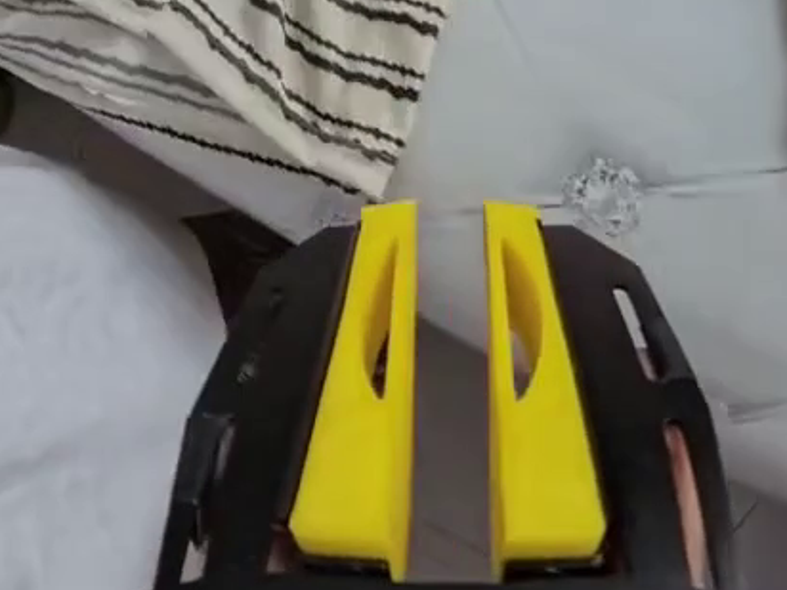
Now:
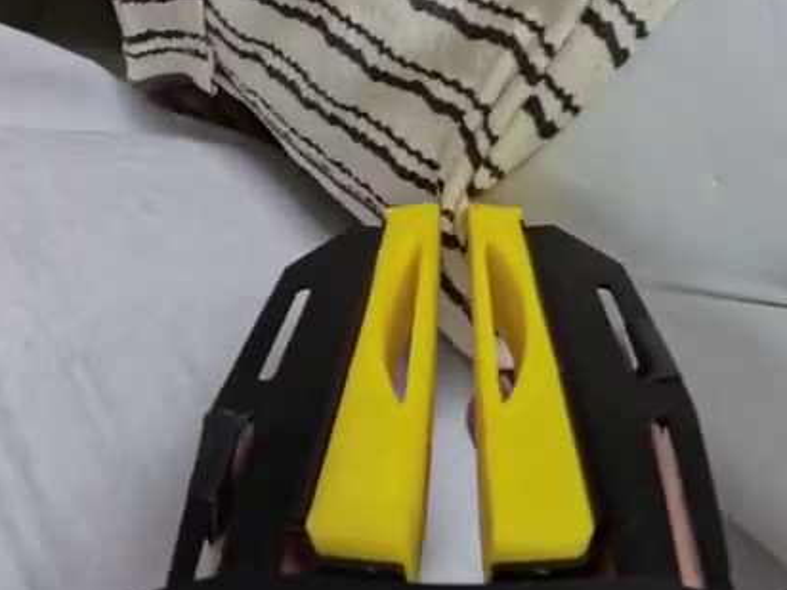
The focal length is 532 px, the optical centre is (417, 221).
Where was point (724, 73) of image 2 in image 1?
[471, 55]
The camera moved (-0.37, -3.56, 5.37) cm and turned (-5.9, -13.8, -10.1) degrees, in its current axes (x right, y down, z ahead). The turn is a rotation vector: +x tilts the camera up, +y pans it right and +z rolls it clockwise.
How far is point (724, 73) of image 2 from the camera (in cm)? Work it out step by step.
Match in image 1: (471, 55)
Lens distortion: too large to triangulate
Depth ≈ 12.8 cm
